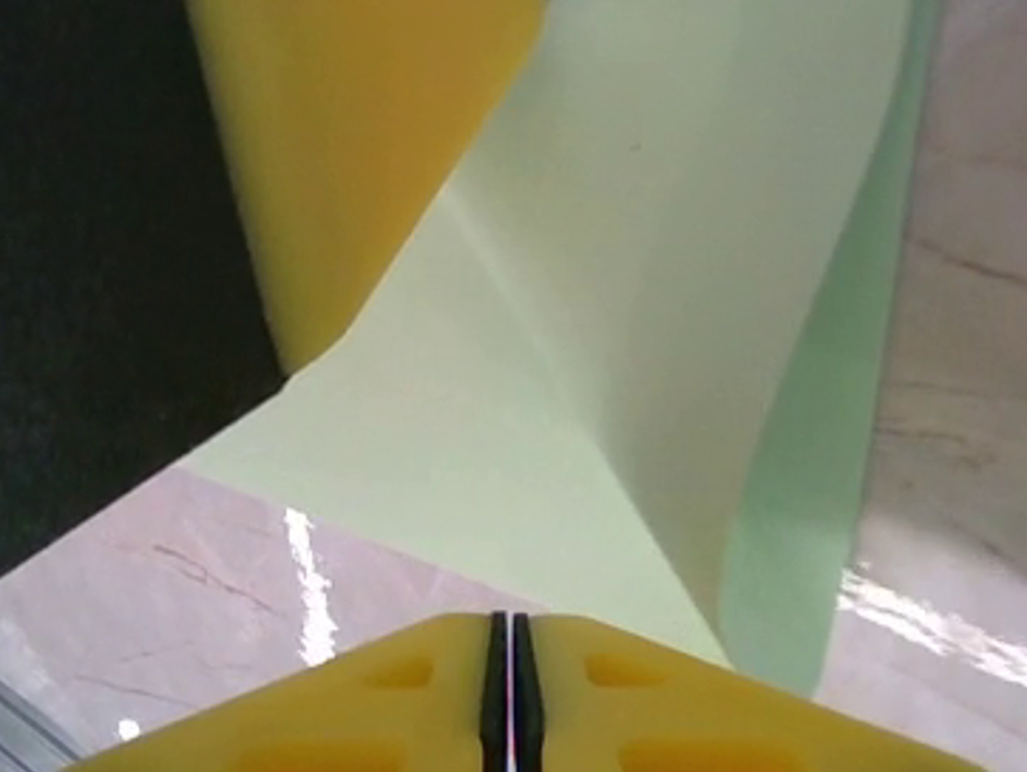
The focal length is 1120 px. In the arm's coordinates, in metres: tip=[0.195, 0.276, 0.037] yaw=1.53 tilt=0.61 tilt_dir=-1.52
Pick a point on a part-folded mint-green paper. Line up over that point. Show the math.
Part-folded mint-green paper: pixel (597, 398)
Spot straight below the gripper: (668, 478)
Offset right in the image ≈ -0.008 m
Offset up in the image ≈ 0.007 m
Image right, in the arm's axes = (cos(yaw), sin(yaw)) = (cos(1.53), sin(1.53)) = (0.041, 0.999)
Image up, in the arm's axes = (-sin(yaw), cos(yaw)) = (-0.999, 0.041)
Move = offset right × image right + offset up × image up = -0.008 × (0.041, 0.999) + 0.007 × (-0.999, 0.041) = (-0.007, -0.008) m
Goal = tip + move = (0.195, 0.276) + (-0.007, -0.008) = (0.188, 0.268) m
Length of the move = √((-0.007)² + (-0.008)²) = 0.011 m
Lined up before the move (within 0.02 m)? 0.011 < 0.02, so yes
